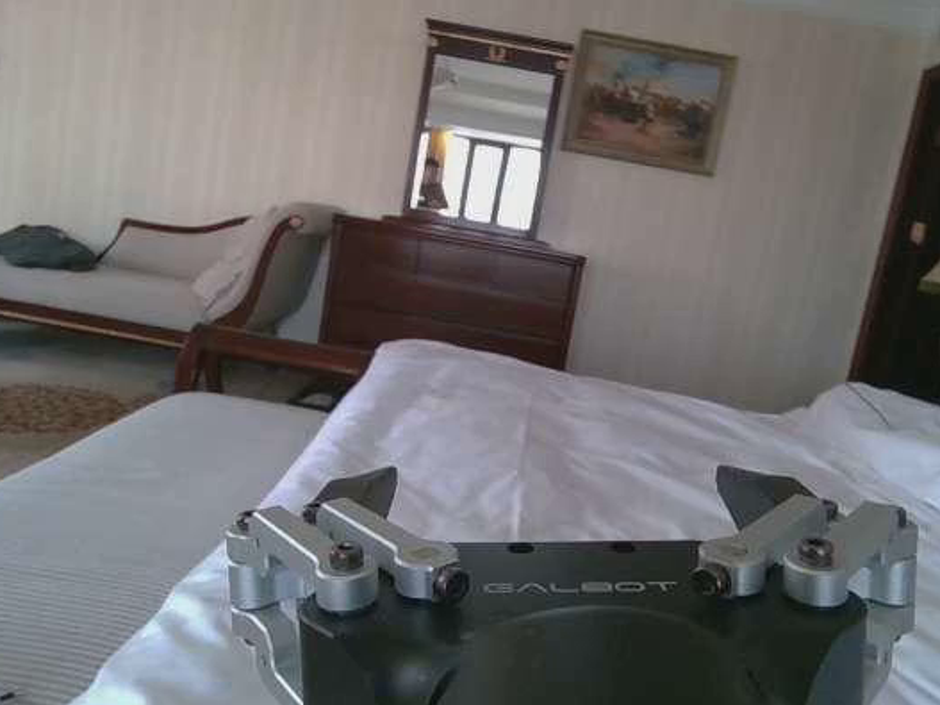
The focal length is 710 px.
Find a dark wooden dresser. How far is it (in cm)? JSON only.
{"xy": [404, 275], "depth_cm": 324.5}
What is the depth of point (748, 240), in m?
3.700
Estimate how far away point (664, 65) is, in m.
3.577
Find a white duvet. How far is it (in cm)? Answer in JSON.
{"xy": [507, 448], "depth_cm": 107.6}
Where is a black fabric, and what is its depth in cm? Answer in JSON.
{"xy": [31, 247], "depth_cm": 316.0}
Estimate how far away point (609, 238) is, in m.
3.689
